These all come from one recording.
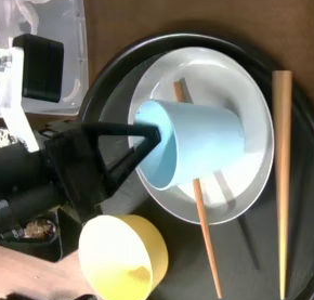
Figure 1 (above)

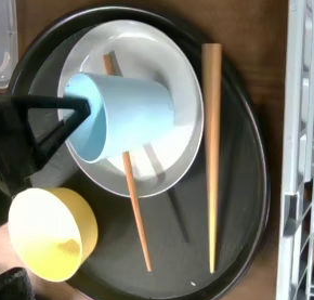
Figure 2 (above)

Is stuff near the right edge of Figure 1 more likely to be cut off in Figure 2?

No.

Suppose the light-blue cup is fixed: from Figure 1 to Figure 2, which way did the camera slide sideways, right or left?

Right.

